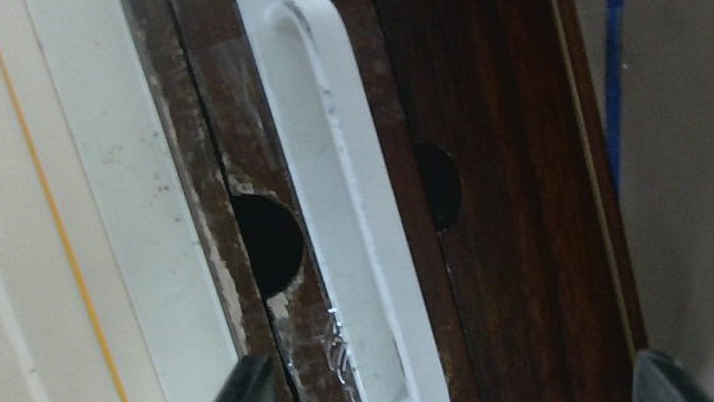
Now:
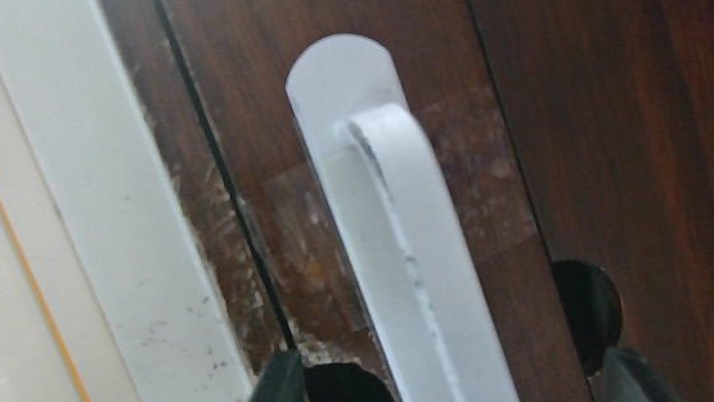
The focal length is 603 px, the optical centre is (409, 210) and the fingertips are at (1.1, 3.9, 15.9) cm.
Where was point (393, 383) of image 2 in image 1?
[300, 213]
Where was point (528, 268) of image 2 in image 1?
[398, 144]
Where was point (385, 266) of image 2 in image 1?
[299, 120]
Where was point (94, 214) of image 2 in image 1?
[70, 52]
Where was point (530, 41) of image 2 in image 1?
out of view
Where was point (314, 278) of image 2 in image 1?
[244, 125]
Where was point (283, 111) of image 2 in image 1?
out of view
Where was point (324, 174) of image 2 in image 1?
[256, 45]
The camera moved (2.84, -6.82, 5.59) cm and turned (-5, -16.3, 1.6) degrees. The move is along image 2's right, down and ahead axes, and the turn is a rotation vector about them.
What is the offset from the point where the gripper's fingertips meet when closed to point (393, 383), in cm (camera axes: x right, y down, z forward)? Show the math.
Same point in image 1: (300, 213)
Lens distortion: small
Corrected for the turn = (300, 213) rotated by (5, 16.3, -1.6) degrees = (472, 161)
Shift in y = 161 − 383 = -222 px
Pixels from centre = 161 − 210 = -49 px
Depth = (focal length × move down − pixels from centre × move ahead) ÷ shift = (603 × (-6.82) − (-49) × 5.59) ÷ (-222) = (-4112.46 − (-273.91)) ÷ (-222) = -3838.55 ÷ (-222) = 17.3 cm
Right of the camera = (x − centre x) × depth ÷ focal length = (393 − 409) × 17.3 ÷ 603 = -0.5 cm
Down from the camera = (y − centre y) × depth ÷ focal length = (383 − 210) × 17.3 ÷ 603 = 5.0 cm
From the fingertips = (right, down, depth) − fingertips = (-0.5, 5.0, 17.3) − (1.1, 3.9, 15.9) = (-1.6, 1.1, 1.4) cm
Between the fingers? maybe
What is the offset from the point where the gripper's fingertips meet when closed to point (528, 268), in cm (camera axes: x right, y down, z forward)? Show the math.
Same point in image 1: (398, 144)
Lens distortion: small
Corrected for the turn = (398, 144) rotated by (5, 16.3, -1.6) degrees = (572, 84)
Shift in y = 84 − 268 = -184 px
Pixels from centre = 84 − 210 = -126 px
Depth = (focal length × move down − pixels from centre × move ahead) ÷ shift = (603 × (-6.82) − (-126) × 5.59) ÷ (-184) = (-4112.46 − (-704.34)) ÷ (-184) = -3408.12 ÷ (-184) = 18.5 cm
Right of the camera = (x − centre x) × depth ÷ focal length = (528 − 409) × 18.5 ÷ 603 = 3.7 cm
Down from the camera = (y − centre y) × depth ÷ focal length = (268 − 210) × 18.5 ÷ 603 = 1.8 cm
From the fingertips = (right, down, depth) − fingertips = (3.7, 1.8, 18.5) − (1.1, 3.9, 15.9) = (2.6, -2.1, 2.6) cm
Between the fingers? no
